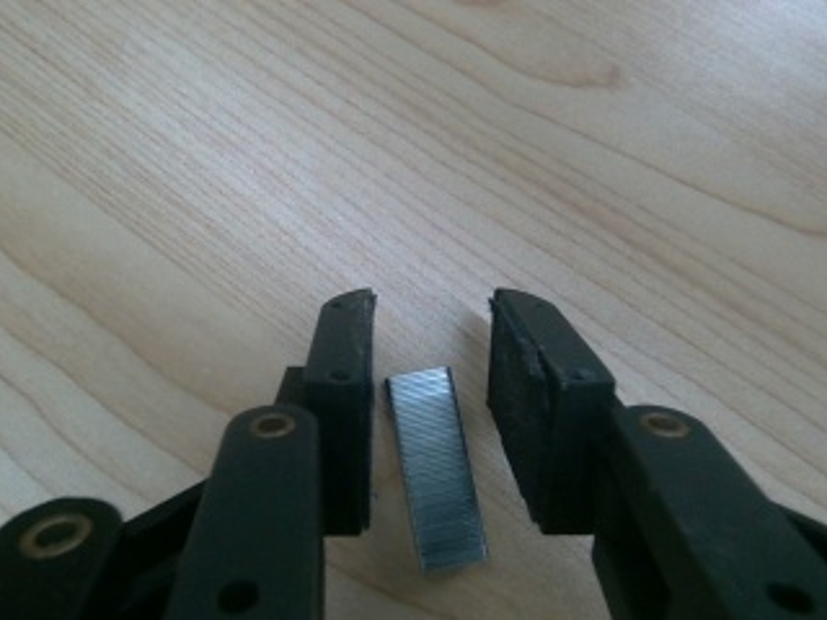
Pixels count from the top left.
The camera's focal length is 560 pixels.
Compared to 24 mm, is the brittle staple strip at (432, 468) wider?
No
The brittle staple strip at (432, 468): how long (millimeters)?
Around 35 mm long.
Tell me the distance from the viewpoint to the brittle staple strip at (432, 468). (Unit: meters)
Estimated at 0.104 m.
